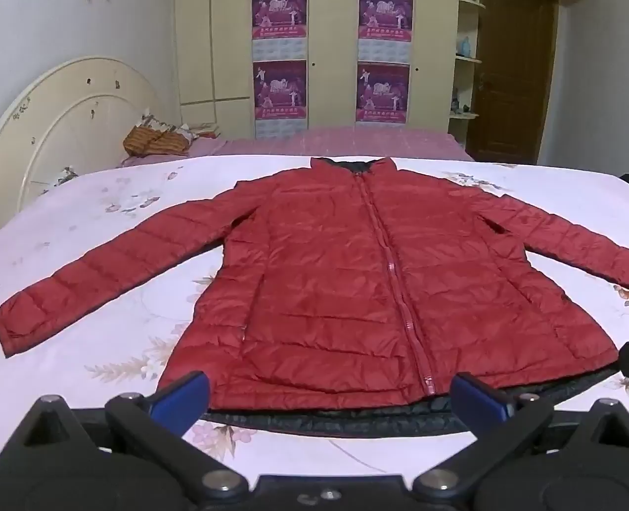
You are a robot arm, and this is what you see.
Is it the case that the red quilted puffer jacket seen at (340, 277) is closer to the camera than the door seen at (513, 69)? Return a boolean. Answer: true
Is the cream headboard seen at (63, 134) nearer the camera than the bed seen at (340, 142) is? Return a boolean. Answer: true
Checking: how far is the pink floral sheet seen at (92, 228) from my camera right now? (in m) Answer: Close to 0.547 metres.
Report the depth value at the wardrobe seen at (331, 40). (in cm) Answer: Looks like 229.2 centimetres.
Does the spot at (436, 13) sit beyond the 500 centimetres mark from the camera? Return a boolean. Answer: false
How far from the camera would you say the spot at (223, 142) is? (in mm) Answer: Depth: 2143 millimetres.
